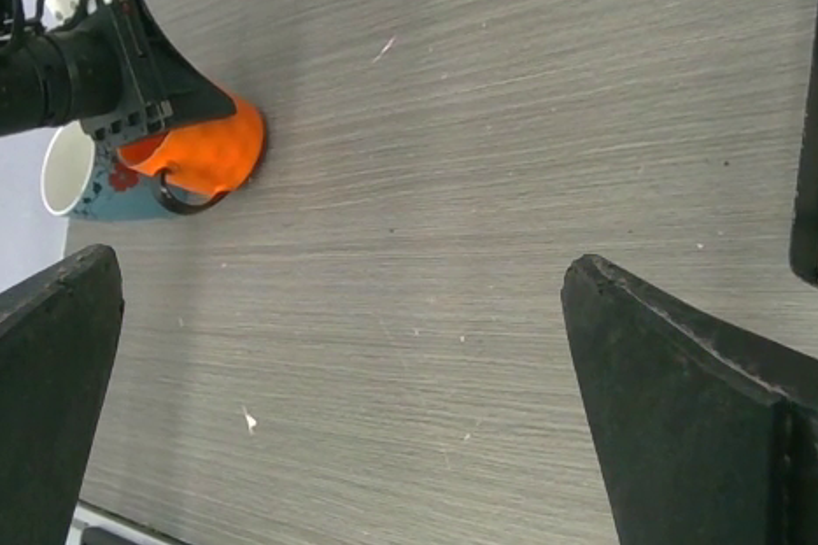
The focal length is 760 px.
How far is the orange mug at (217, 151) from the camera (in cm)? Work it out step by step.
Physical span ≈ 9.2 cm
Edge pixels: (157, 181), (264, 129)
Span in pixels = √((264 − 157)² + (181 − 129)²) = 119 px
Distance from the camera = focal length × physical span / span in pixels = 760 × 9.2 / 119 = 58.8 cm
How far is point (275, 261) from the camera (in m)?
0.58
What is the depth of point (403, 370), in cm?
48.2
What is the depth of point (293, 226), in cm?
57.6
